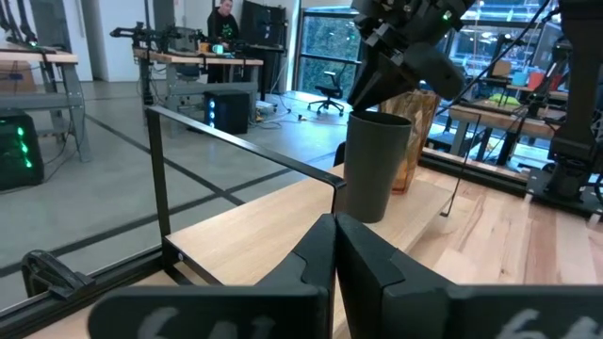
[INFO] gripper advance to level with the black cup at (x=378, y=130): 9.2 inches
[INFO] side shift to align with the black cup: right by 2.7 inches
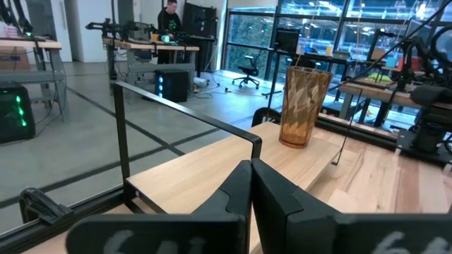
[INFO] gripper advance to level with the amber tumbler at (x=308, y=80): 13.2 inches
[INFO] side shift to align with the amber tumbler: right by 5.4 inches
